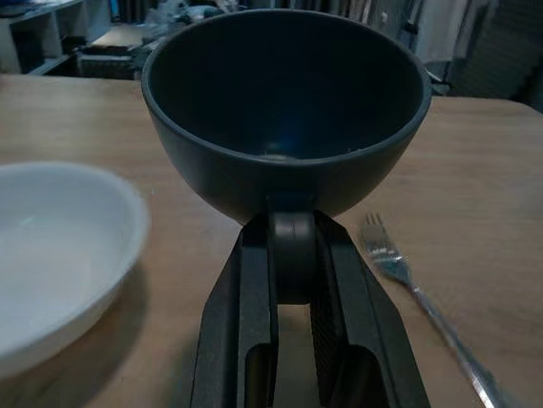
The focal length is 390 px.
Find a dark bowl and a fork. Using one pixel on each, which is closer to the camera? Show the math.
Dark bowl: at (293, 104), depth ≈ 16.9 cm
Fork: at (386, 257), depth ≈ 26.3 cm
Comparison: 16.9 < 26.3
Answer: dark bowl
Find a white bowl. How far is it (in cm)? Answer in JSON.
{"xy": [70, 245], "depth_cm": 24.1}
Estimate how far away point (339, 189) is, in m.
0.104
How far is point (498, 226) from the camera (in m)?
0.303
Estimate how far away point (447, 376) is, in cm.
19.0
